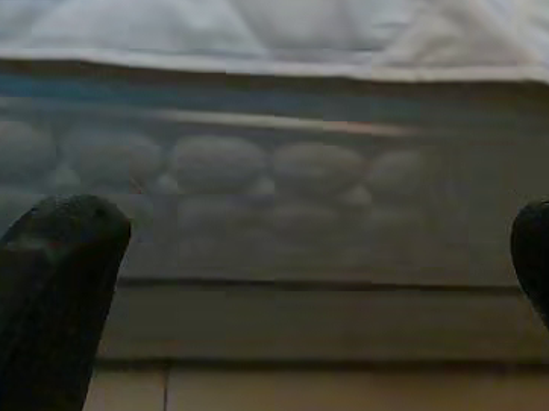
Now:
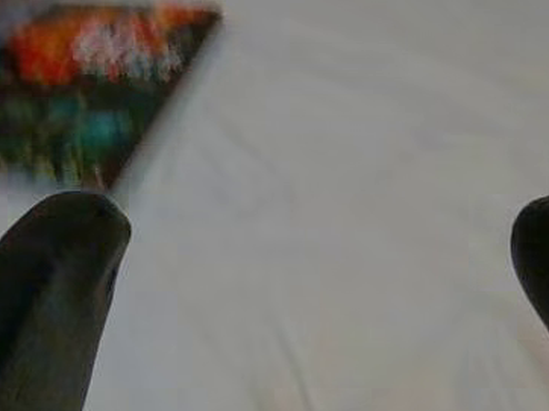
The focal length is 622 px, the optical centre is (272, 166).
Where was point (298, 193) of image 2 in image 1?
out of view
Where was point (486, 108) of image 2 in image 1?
out of view
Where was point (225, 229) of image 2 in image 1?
out of view
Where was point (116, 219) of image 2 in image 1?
on the gripper
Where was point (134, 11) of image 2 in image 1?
out of view
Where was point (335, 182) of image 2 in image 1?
out of view
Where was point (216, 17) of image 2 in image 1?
out of view
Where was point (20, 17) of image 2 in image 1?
out of view
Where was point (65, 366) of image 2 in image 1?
on the gripper
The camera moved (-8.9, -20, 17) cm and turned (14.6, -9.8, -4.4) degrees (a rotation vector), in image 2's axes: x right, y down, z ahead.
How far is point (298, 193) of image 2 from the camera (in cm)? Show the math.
In image 1: out of view, so can't triangulate
Depth by eye ~ 33.5 cm
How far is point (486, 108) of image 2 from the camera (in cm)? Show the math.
In image 1: out of view, so can't triangulate
Depth by eye ~ 40.4 cm
